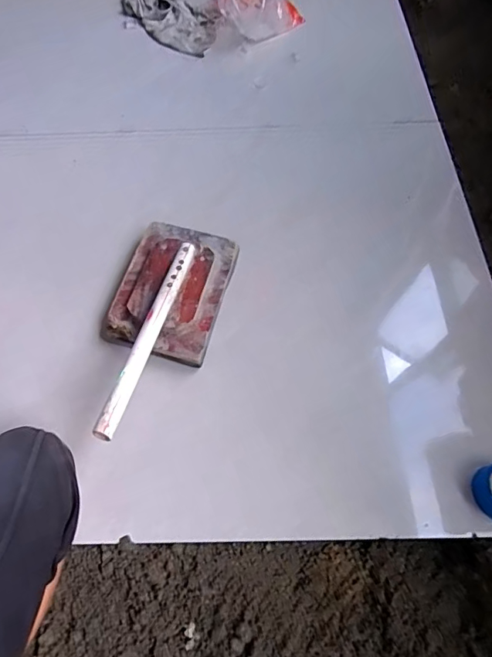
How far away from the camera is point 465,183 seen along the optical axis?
87.5cm

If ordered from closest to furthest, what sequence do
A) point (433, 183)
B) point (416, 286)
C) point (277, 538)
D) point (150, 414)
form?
point (277, 538) < point (150, 414) < point (416, 286) < point (433, 183)

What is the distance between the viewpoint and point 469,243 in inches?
31.89

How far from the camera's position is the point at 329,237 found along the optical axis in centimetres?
80.5

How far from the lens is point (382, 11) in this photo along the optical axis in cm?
107.4

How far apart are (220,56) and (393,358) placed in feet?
2.542

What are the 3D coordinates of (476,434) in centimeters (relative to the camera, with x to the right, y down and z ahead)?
(32.3, 14.9, 67.7)

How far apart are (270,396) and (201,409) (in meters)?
0.109

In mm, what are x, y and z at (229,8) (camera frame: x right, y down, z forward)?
(-41, -740, 1035)

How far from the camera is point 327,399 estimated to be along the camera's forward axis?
0.697 meters

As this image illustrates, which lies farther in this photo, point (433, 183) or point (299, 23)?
point (299, 23)

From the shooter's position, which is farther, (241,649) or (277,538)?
(277,538)

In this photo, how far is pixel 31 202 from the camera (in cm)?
87.7

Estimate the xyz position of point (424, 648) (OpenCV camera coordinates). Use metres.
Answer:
(0.213, 0.388, 0.576)

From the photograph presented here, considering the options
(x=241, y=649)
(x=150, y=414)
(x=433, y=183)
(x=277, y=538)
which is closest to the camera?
(x=241, y=649)

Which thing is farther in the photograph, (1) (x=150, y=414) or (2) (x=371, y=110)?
(2) (x=371, y=110)

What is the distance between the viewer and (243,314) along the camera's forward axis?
0.753 m

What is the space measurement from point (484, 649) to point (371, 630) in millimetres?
127

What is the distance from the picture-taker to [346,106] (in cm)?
95.4

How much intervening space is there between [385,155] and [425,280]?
0.280 metres

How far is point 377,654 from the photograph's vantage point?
0.572m

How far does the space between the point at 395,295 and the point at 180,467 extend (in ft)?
1.413

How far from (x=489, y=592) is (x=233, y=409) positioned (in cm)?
39.1
